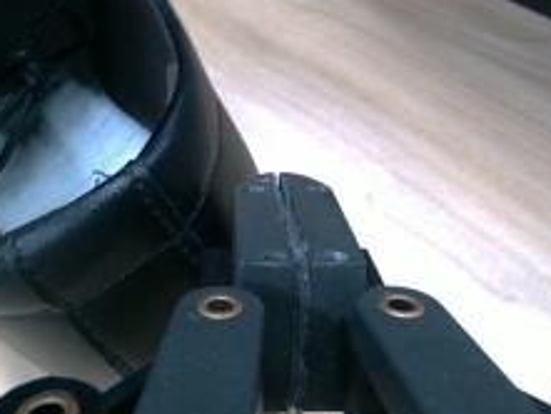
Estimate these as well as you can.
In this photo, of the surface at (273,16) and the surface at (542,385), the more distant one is the surface at (273,16).
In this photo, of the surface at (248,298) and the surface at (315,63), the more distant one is the surface at (315,63).
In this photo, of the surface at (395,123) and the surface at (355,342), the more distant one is the surface at (395,123).
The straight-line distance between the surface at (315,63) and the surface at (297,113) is 2.5 cm.
